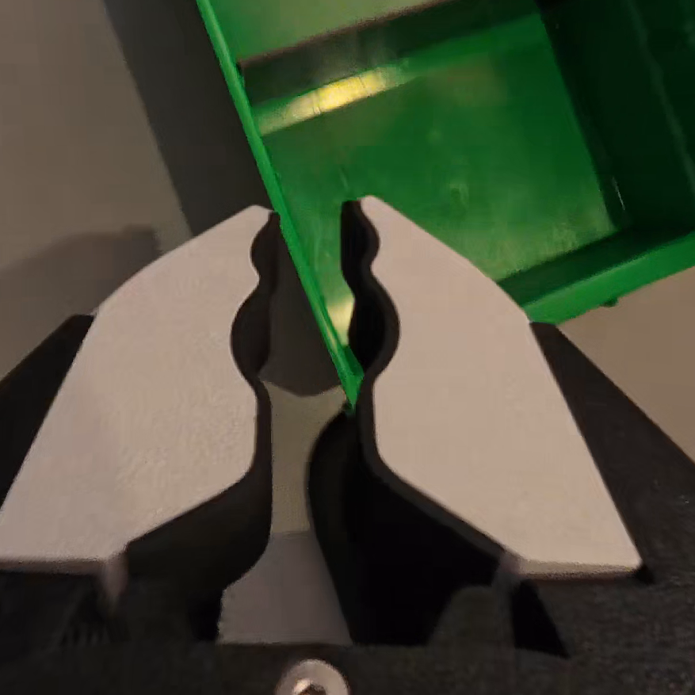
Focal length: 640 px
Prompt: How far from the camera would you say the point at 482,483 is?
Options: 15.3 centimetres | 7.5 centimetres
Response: 7.5 centimetres

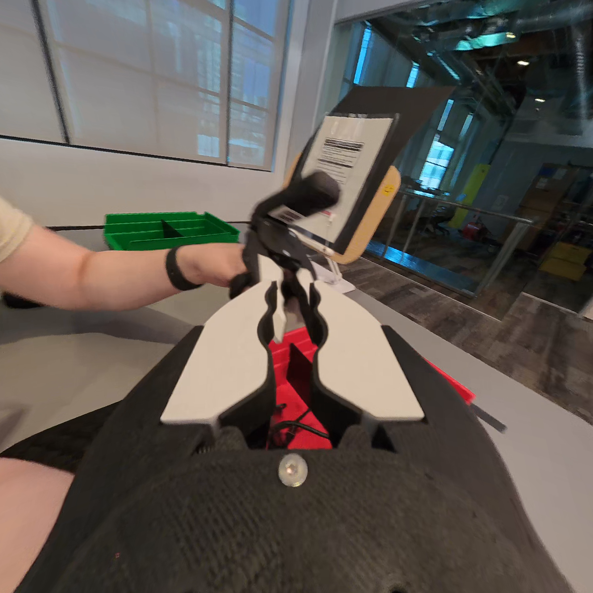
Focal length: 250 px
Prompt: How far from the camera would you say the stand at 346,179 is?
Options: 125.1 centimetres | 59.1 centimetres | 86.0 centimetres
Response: 59.1 centimetres

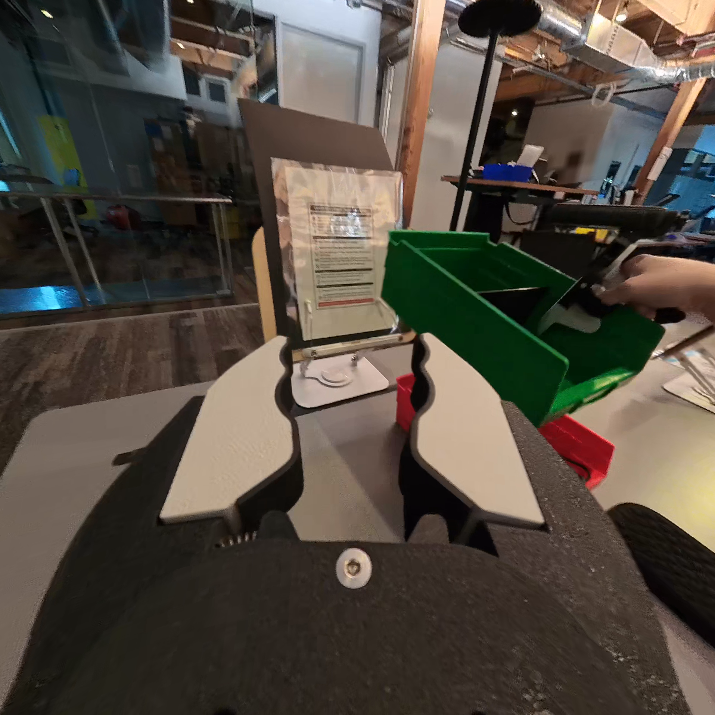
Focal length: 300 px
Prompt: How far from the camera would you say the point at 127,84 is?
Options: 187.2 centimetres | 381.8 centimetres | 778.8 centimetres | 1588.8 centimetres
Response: 381.8 centimetres

